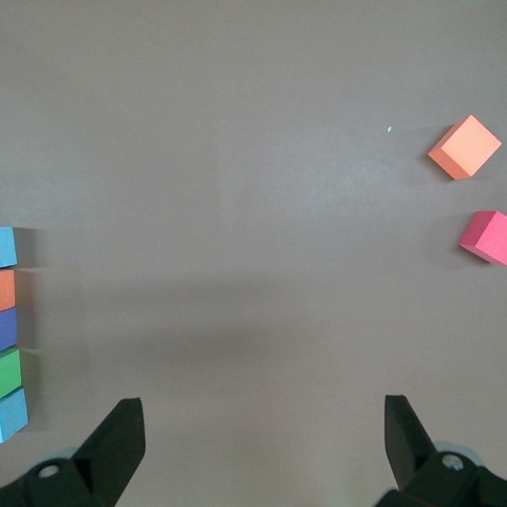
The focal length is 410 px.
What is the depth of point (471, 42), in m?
0.612
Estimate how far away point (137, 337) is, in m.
0.654
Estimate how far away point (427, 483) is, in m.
0.098
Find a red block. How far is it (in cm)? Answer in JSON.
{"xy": [494, 237], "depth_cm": 58.5}
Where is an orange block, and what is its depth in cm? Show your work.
Pixel: (466, 147)
Edges: (447, 132), (481, 164)
Apparent size = √((481 − 447)² + (164 − 132)²) = 47 px
Physical size ≈ 6.7 cm
Distance from the camera = focal length × physical size / apparent size = 410 × 6.7 / 47 = 58.4 cm
